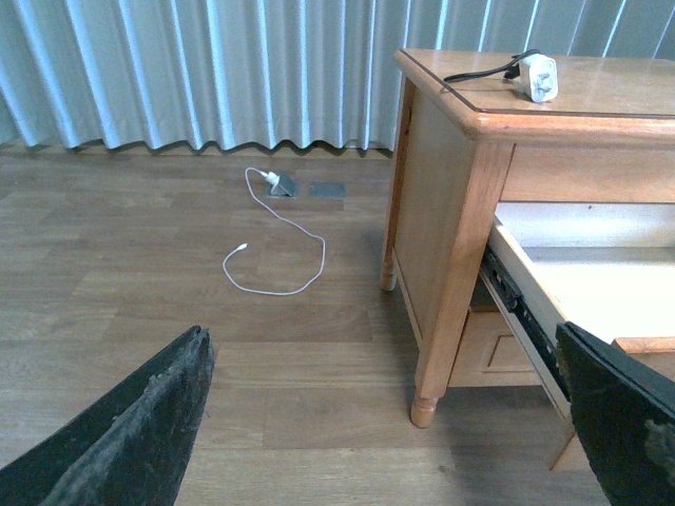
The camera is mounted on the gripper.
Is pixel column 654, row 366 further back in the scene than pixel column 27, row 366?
No.

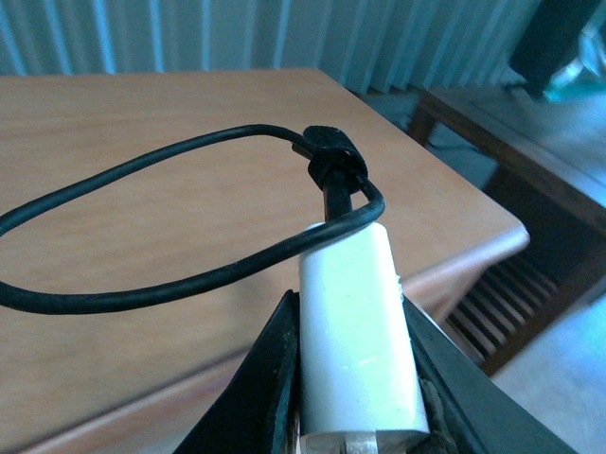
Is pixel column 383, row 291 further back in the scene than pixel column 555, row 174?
No.

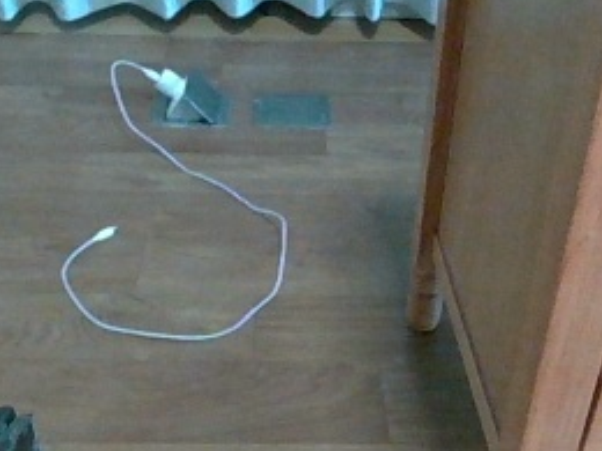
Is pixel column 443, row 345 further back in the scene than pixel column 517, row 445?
Yes.

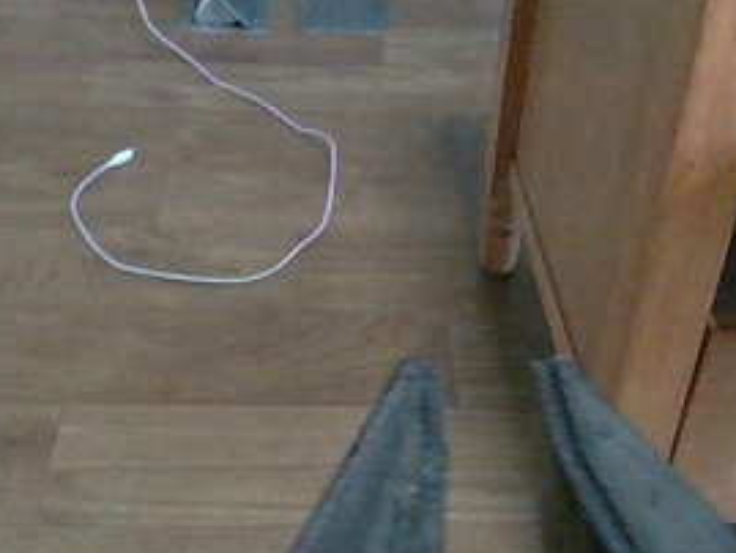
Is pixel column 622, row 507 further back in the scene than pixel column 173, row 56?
No.

